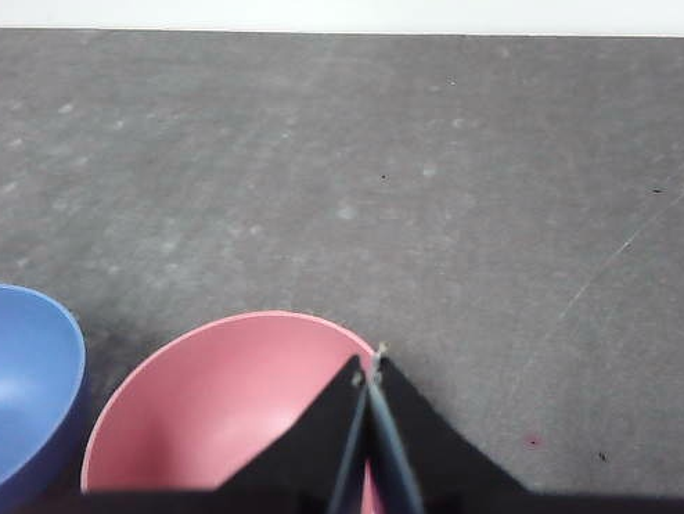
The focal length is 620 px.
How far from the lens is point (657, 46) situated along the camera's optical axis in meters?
0.675

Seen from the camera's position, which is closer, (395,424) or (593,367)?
(395,424)

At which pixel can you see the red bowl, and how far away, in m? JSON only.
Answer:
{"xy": [222, 408], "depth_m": 0.360}

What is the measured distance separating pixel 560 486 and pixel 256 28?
0.656m

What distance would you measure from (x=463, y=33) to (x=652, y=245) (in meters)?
0.394

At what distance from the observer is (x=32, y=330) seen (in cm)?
39.0

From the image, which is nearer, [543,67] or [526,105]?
[526,105]

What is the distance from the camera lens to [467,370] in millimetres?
393

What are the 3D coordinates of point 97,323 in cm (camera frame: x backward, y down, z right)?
(-45.2, 4.7, -17.3)

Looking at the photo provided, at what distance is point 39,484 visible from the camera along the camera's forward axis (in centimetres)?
32.1

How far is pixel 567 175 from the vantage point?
525mm

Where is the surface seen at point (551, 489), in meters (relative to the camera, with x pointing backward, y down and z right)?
(-0.333, 0.125, 0.112)

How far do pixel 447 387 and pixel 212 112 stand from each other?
0.405 metres

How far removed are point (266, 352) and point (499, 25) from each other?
1.785 feet

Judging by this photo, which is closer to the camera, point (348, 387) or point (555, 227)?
point (348, 387)

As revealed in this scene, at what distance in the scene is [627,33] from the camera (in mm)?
704

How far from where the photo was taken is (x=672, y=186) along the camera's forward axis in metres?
0.501

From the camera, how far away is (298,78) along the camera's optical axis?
0.694 meters
